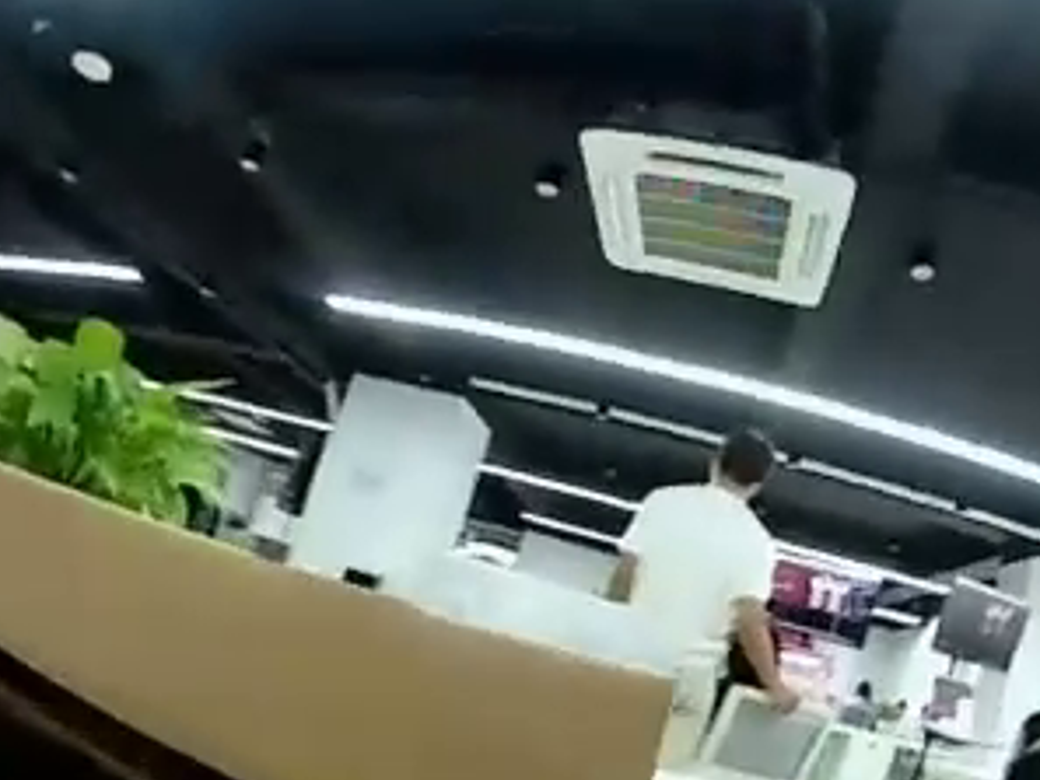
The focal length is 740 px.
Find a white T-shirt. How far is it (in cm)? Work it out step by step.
Position in the image: (695, 536)
Edges: (635, 517), (736, 598)
Size in the image = sqrt((736 - 635)^2 + (598 - 517)^2) = 129 px
True size: about 42.8 cm
Depth = focal length * true size / size in the image = 740 * 42.8 / 129 = 245.5 cm
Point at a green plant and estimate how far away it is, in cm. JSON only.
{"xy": [75, 414], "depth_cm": 70.1}
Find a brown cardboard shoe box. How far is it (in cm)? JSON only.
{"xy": [120, 694], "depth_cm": 11.6}
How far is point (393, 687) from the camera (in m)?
0.107
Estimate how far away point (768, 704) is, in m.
2.308
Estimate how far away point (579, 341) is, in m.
4.138
